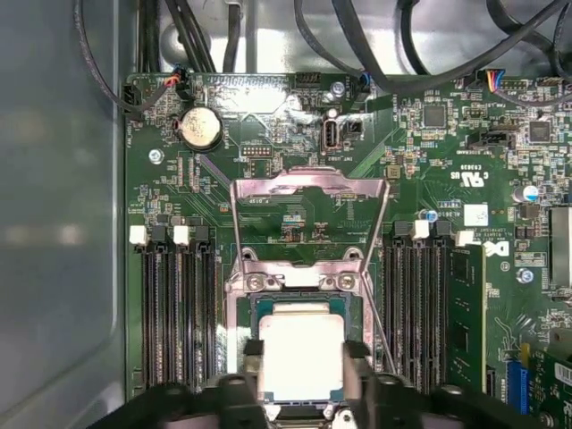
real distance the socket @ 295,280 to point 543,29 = 19.1 cm
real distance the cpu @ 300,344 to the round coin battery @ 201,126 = 12.0 cm
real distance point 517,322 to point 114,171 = 22.6 cm
